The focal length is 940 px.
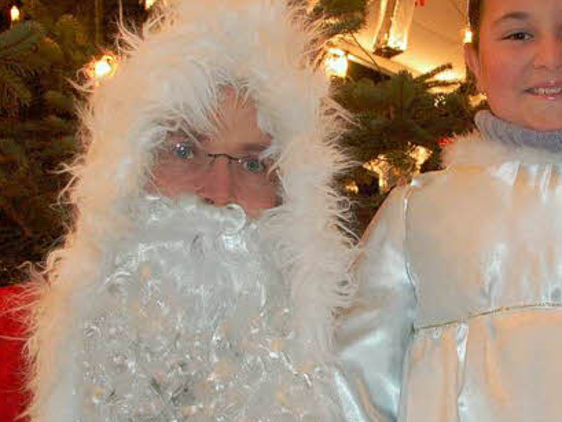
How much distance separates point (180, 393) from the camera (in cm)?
185

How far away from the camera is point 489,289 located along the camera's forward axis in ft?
5.78

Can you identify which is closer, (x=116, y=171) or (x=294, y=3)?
(x=116, y=171)

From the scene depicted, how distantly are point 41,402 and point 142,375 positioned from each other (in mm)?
183

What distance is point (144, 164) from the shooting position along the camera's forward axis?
6.19ft

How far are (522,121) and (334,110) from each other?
486 mm

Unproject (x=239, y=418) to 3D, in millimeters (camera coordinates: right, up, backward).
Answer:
(-75, -393, -1810)

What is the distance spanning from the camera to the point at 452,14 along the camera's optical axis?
644cm

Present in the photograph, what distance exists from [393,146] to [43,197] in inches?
41.5

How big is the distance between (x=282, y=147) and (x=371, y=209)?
1.25 m

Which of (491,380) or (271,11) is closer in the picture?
(491,380)

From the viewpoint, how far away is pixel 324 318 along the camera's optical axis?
5.93ft

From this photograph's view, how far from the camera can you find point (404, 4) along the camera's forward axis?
3559 millimetres

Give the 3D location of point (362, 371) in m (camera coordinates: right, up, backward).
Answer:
(0.16, -0.32, -1.85)

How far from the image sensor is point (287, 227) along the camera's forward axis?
188 centimetres

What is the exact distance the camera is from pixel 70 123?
2.69 metres

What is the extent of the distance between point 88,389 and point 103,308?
15cm

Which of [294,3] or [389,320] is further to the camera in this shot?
[294,3]

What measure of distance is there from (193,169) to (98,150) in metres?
0.18

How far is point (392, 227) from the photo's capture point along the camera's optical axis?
195 cm

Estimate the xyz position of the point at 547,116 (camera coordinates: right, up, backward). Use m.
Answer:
(0.54, 0.19, -1.86)
